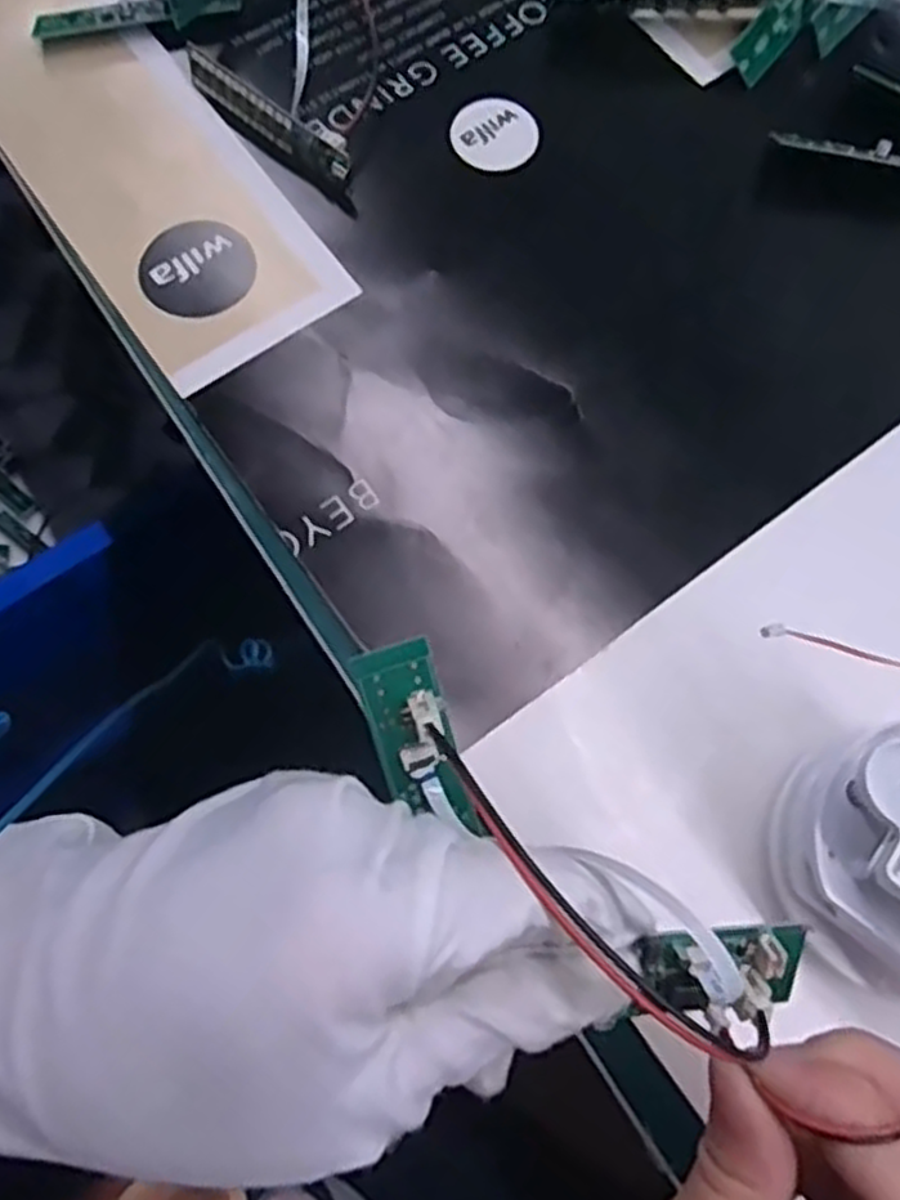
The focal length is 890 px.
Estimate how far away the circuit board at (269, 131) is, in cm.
34.1
